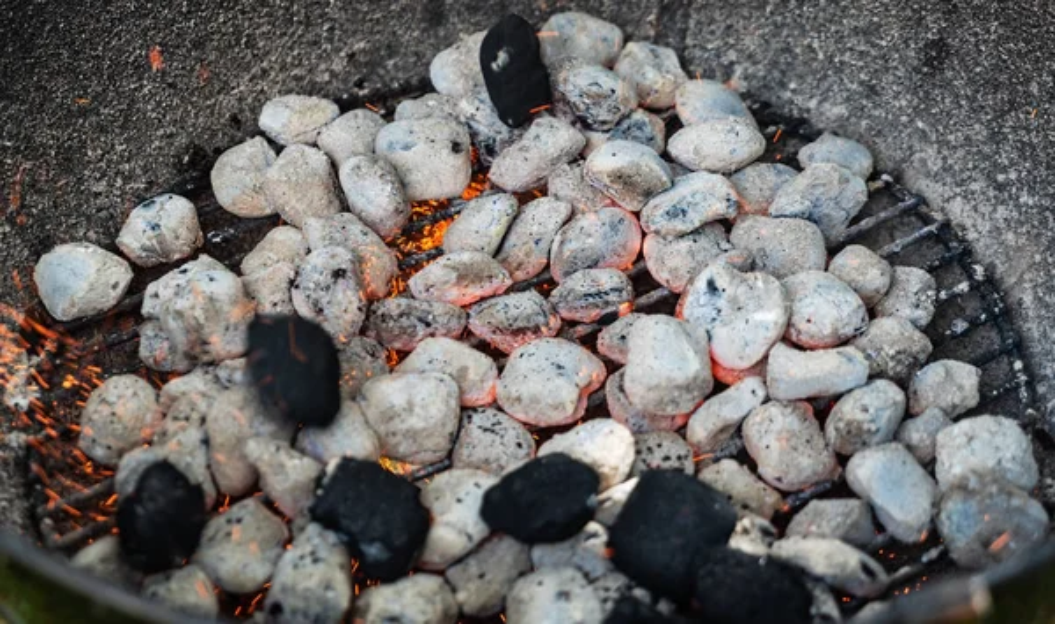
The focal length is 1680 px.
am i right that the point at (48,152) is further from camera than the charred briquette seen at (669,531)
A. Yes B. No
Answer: A
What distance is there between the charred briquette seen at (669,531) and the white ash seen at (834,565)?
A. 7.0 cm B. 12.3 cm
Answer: A
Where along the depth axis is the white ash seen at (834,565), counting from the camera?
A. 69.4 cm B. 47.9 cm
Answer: A
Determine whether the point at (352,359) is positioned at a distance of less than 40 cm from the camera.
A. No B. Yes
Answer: A
